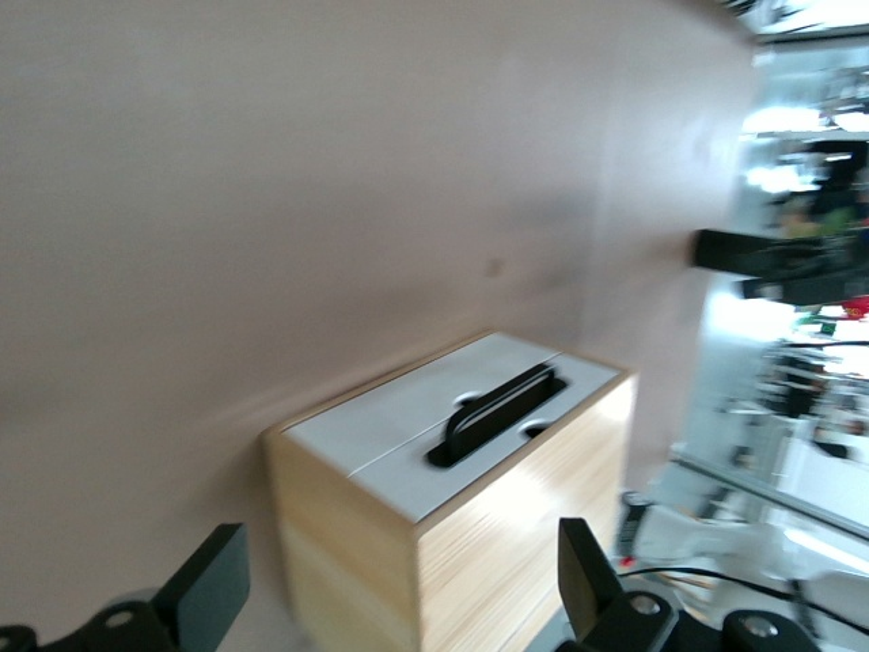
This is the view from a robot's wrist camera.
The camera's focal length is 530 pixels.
Compared with the jaws, the handle at 498,408 is off to the right.
Moving straight along its axis, the tool tip reaches the level of the handle at 498,408 after 32.6 cm.
